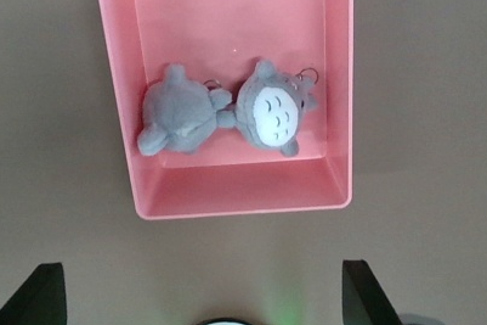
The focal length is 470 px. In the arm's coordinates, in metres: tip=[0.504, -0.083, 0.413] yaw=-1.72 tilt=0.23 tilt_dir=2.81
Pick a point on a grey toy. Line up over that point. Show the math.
Grey toy: pixel (177, 112)
Where the gripper would land: (236, 30)
Gap right in the image: about -0.063 m
Gap up in the image: about -0.078 m
Image right, in the arm's axes = (cos(yaw), sin(yaw)) = (cos(-1.72), sin(-1.72)) = (-0.149, -0.989)
Image up, in the arm's axes = (-sin(yaw), cos(yaw)) = (0.989, -0.149)
Move = gap right * image right + gap up * image up = -0.063 * (-0.149, -0.989) + (-0.078) * (0.989, -0.149) = (-0.068, 0.074) m
New position = tip + move = (0.504, -0.083) + (-0.068, 0.074) = (0.436, -0.009) m
Length of the move = sqrt((-0.068)^2 + 0.074^2) = 0.100 m
Already lined up (within 0.02 m)? 0.100 >= 0.02, so no
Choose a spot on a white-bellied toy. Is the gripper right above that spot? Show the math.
White-bellied toy: pixel (275, 110)
Where the gripper would land: (236, 30)
Gap right in the image: about 0.043 m
Gap up in the image: about -0.073 m
Image right, in the arm's axes = (cos(yaw), sin(yaw)) = (cos(-1.72), sin(-1.72)) = (-0.149, -0.989)
Image up, in the arm's axes = (-sin(yaw), cos(yaw)) = (0.989, -0.149)
Move = gap right * image right + gap up * image up = 0.043 * (-0.149, -0.989) + (-0.073) * (0.989, -0.149) = (-0.079, -0.032) m
New position = tip + move = (0.504, -0.083) + (-0.079, -0.032) = (0.425, -0.115) m
Length of the move = sqrt((-0.079)^2 + (-0.032)^2) = 0.085 m
Lined up (within 0.02 m)? 0.085 >= 0.02, so no
